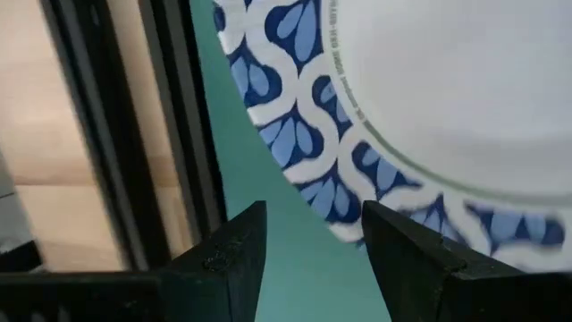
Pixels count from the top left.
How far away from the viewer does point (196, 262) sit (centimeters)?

6.2 centimeters

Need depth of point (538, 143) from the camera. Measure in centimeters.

10.6 centimeters

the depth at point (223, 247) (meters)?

0.069 meters

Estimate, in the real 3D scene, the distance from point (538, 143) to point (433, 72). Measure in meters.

0.046 meters

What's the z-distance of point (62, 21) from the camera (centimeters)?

14.2 centimeters

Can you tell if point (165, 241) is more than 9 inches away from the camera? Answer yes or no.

no

